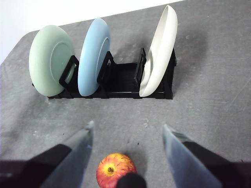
In its own frame, the gripper should go toward the apple @ (x=114, y=170) by 2.4 cm to the left and 16.7 cm down.
The forward offset of the green plate @ (x=49, y=58) from the gripper's fingertips along the gripper's axis is 31.8 cm.
From the hand's current position, the green plate @ (x=49, y=58) is to the left.
Along where the gripper points, the separation between its tips and the apple @ (x=114, y=170) is 12.7 cm.
